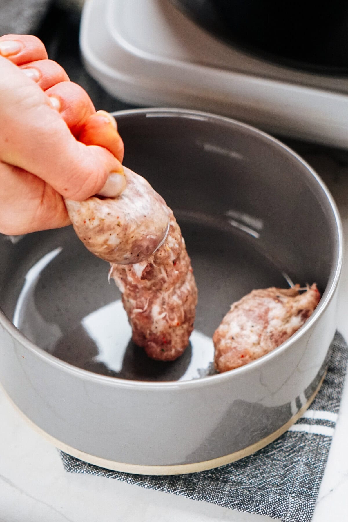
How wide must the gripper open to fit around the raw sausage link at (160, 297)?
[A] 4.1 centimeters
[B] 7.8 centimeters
[A]
